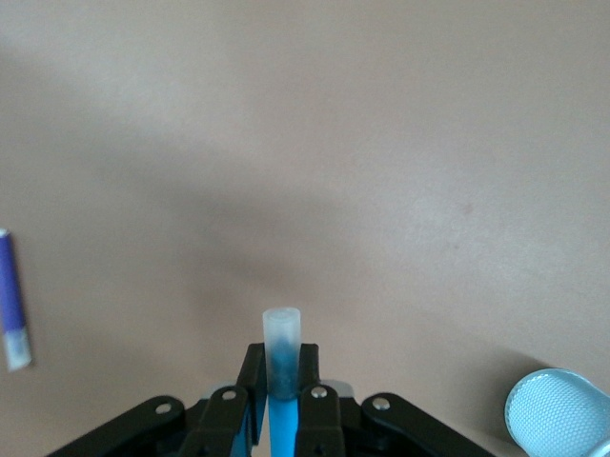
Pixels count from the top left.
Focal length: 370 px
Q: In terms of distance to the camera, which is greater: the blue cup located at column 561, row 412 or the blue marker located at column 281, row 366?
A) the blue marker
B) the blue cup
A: B
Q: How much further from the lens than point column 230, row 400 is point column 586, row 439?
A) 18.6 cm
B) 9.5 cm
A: A
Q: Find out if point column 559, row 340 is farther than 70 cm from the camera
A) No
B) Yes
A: A
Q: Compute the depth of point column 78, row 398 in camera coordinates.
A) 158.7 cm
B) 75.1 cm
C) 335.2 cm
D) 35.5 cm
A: D
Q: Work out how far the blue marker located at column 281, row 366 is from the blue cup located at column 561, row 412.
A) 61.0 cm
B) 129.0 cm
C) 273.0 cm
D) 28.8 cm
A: D
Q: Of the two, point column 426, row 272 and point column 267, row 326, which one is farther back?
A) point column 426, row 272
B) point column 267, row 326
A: A
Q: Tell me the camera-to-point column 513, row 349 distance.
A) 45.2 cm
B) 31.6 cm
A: B
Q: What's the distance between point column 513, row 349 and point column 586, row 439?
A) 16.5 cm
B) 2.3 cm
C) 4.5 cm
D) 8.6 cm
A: D
